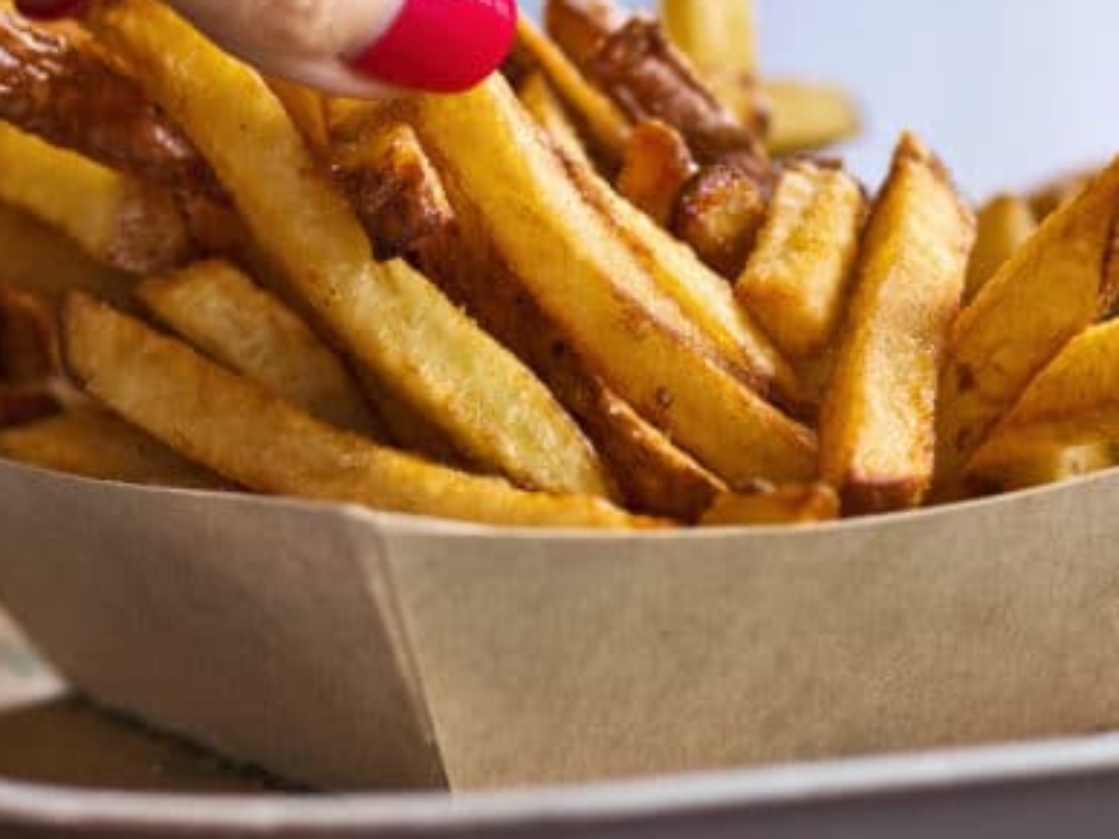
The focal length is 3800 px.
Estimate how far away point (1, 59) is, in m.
0.374
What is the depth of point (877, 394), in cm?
35.2
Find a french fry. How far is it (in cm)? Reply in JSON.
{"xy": [284, 429], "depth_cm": 35.9}
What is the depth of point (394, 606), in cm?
33.5
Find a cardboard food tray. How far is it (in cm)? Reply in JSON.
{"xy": [611, 608], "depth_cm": 33.8}
